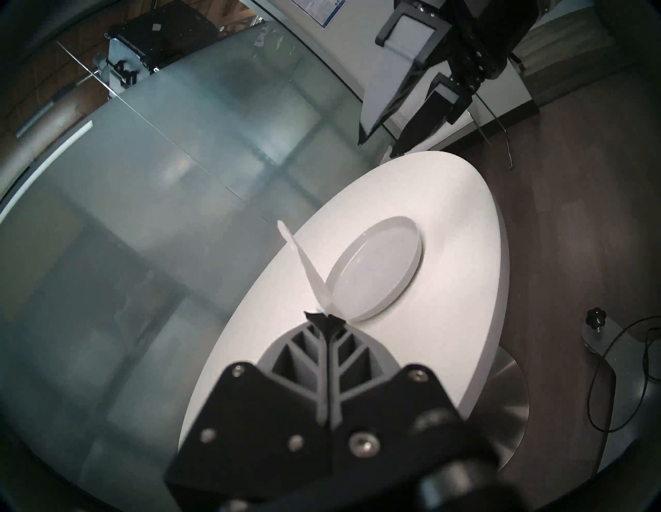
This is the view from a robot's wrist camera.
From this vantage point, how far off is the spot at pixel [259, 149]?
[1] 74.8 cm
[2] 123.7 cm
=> 2
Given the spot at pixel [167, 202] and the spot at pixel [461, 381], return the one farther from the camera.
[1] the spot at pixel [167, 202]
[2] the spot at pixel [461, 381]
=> 1
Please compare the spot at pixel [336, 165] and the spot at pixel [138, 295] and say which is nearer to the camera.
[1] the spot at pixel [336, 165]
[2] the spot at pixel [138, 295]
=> 2
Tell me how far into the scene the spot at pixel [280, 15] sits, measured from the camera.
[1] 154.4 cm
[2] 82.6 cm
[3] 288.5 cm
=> 1
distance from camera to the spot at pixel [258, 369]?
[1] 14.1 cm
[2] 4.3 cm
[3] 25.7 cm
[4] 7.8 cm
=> 4
